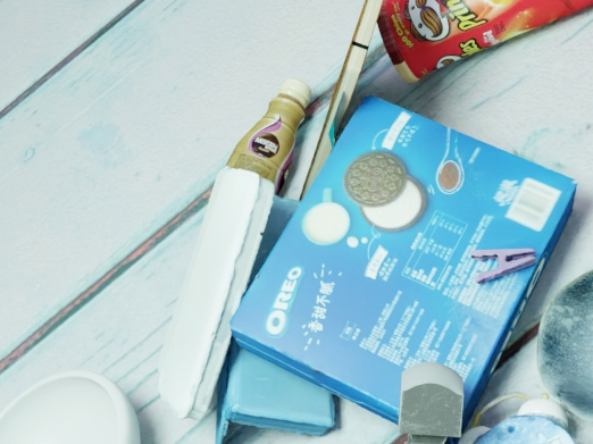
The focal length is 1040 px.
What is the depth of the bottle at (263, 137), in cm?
104.5
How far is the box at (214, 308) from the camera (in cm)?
89.7
